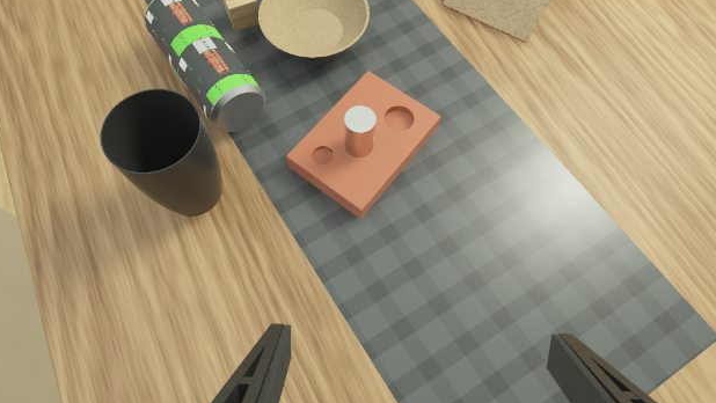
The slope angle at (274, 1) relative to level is 46 deg.
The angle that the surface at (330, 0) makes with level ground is 39 deg.
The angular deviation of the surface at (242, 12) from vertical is 1 deg.
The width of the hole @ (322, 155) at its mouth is 1.8 cm.
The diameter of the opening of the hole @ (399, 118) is 2.7 cm.
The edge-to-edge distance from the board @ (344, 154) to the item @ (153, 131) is 5.4 cm.
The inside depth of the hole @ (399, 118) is 0.7 cm.
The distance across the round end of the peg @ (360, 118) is 2.5 cm.
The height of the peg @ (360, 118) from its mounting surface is 3.8 cm.
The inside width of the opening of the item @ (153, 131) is 6.5 cm.
